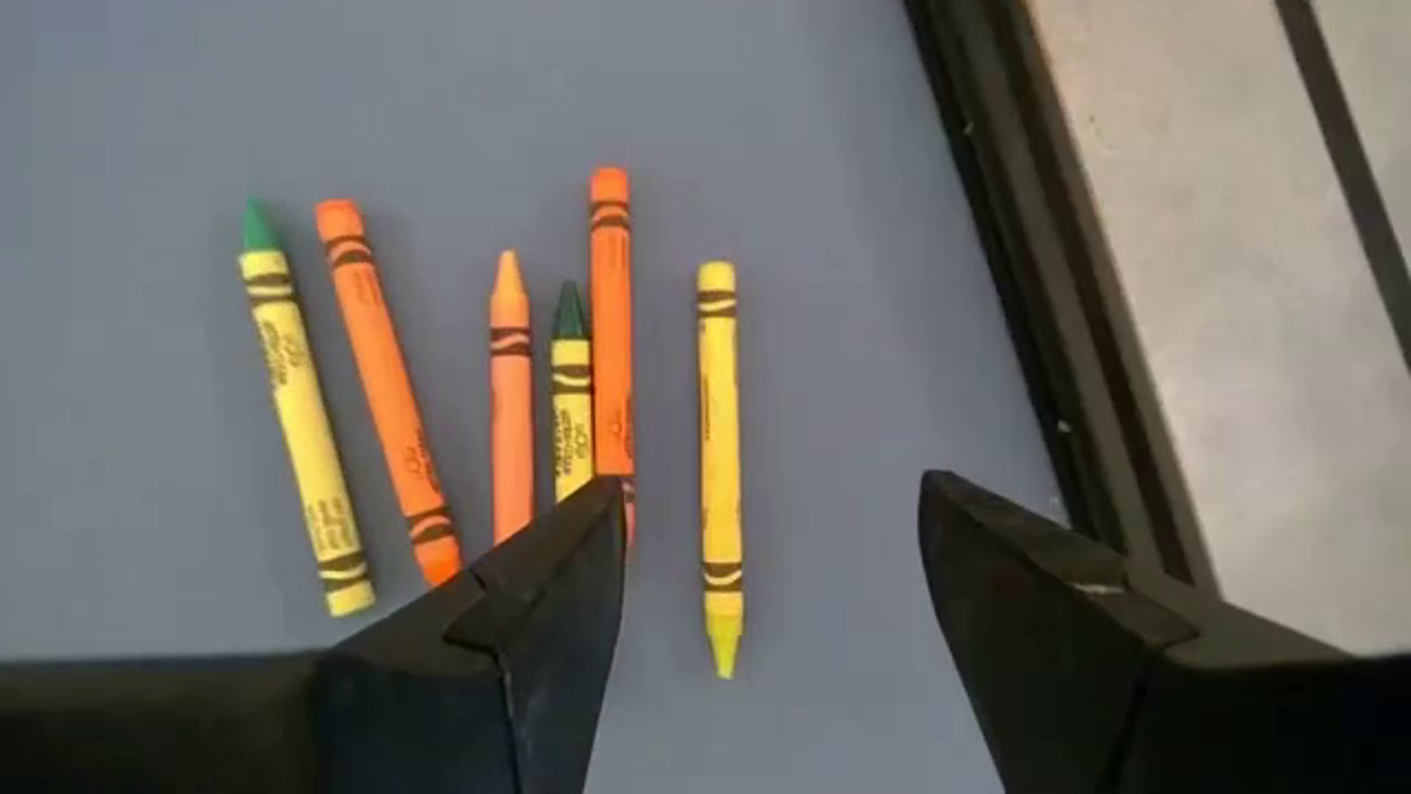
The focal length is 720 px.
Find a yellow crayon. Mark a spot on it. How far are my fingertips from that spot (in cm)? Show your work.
Where the fingertips would meet: pixel (772, 514), depth ~ 10.9 cm
Yellow crayon: pixel (717, 334), depth ~ 16.2 cm
Ahead = object depth - fingertip depth = 16.2 - 10.9 = 5.3 cm
Right of the fingertips ~ -0.7 cm
Down from the fingertips ~ -3.2 cm
Distance = sqrt(ahead**2 + right**2 + down**2) = sqrt(5.3**2 + (-0.7)**2 + (-3.2)**2) = 6.2 cm
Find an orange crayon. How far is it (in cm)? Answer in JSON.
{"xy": [340, 221], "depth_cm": 15.1}
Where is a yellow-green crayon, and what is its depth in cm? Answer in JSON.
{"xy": [569, 349], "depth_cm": 15.7}
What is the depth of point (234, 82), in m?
0.158
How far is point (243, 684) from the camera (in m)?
0.035
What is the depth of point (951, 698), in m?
0.169
